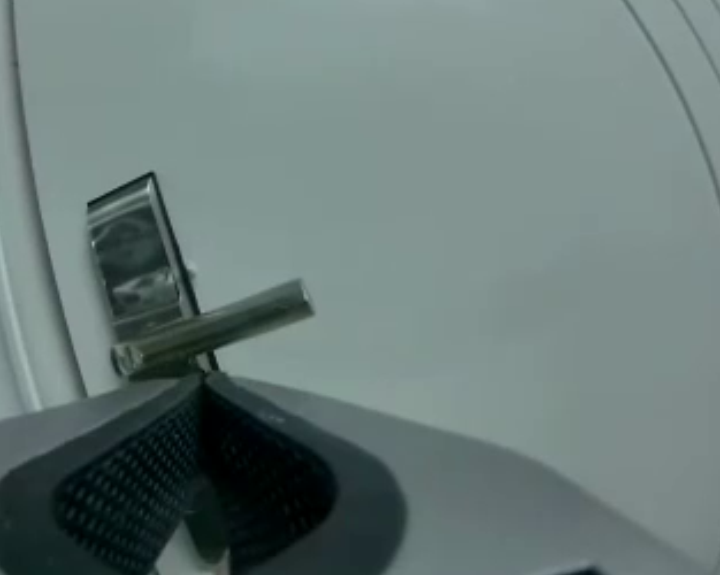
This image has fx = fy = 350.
Q: If I'm looking through this camera, how far away is the point at <336, 355> in centimetres?
A: 24.4 centimetres
Q: Compute the depth of the point at <247, 56> in camera coordinates. (in centimetres)
A: 21.8 centimetres
Q: the depth at the point at <178, 334> in centimetres?
A: 17.2 centimetres
Q: For this image, determine the depth of the point at <417, 238>. (in centimetres)
A: 24.1 centimetres
Q: Estimate the camera's range to the point at <54, 320>. (in centimetres)
A: 24.2 centimetres
Q: What distance is the point at <516, 238> from the camera at in centimetres?
A: 24.6 centimetres
Q: From where this photo was taken, how far away is the point at <14, 382> in centimetres?
A: 26.9 centimetres
